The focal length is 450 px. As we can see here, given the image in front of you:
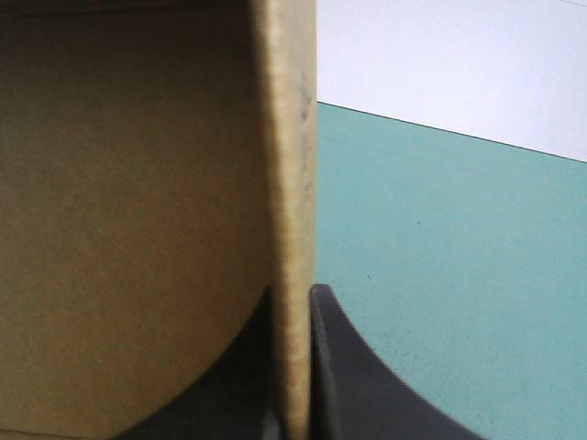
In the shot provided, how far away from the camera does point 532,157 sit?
0.56 meters

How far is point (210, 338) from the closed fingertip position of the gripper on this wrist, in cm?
5.9

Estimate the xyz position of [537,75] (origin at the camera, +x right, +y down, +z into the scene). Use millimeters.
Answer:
(308, -155, 575)

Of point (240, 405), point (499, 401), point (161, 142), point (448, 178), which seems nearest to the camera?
point (240, 405)

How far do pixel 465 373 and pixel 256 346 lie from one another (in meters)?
0.40

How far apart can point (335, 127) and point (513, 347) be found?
11.93 inches

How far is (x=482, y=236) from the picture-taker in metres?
0.50

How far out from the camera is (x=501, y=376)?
1.394ft

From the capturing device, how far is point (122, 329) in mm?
173

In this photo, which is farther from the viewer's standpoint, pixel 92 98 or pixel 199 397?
pixel 92 98

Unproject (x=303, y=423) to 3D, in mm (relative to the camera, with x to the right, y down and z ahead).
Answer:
(2, 38, 77)

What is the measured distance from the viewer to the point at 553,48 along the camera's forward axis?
0.58 metres

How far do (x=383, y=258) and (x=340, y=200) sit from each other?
3.15 inches

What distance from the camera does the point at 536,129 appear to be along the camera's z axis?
56.7 centimetres

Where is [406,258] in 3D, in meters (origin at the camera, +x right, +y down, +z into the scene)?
(0.120, 0.063, 0.476)

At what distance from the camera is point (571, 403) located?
1.369 ft

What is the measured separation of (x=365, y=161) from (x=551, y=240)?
0.22 meters

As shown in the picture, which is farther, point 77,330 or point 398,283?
point 398,283

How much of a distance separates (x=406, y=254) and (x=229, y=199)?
0.35 metres

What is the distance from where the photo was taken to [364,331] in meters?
0.43

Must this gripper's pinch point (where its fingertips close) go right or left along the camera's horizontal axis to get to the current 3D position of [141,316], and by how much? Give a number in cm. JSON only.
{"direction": "left", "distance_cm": 5.8}

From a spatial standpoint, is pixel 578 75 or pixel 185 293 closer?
pixel 185 293

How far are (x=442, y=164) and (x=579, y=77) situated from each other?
0.21 metres

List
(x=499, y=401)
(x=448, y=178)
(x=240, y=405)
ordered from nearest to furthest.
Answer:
(x=240, y=405)
(x=499, y=401)
(x=448, y=178)

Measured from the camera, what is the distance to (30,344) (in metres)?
0.18

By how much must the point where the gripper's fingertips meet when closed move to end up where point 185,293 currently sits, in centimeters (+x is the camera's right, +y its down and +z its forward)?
(-4.1, 0.3, 4.5)

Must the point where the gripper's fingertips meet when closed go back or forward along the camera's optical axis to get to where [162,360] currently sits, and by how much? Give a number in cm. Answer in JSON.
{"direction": "forward", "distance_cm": 5.0}
